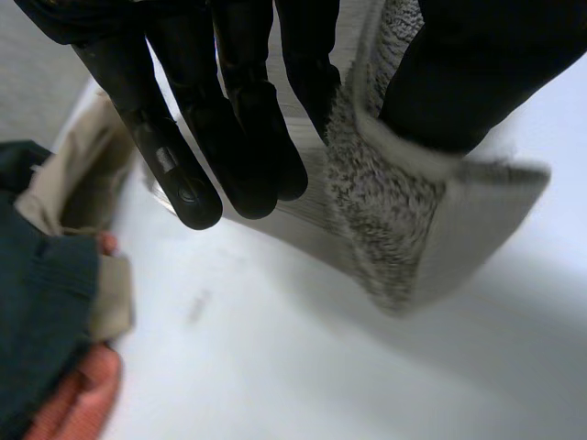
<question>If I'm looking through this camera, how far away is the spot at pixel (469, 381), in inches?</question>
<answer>6.5 inches</answer>
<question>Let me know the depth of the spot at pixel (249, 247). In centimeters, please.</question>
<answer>27.0 centimeters</answer>
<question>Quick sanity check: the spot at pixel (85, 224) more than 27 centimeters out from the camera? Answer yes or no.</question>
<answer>yes</answer>
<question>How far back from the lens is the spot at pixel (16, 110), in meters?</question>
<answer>0.613 meters</answer>
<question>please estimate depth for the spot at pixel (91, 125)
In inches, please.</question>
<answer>14.2 inches</answer>
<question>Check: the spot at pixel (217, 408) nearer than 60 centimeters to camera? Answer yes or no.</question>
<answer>yes</answer>
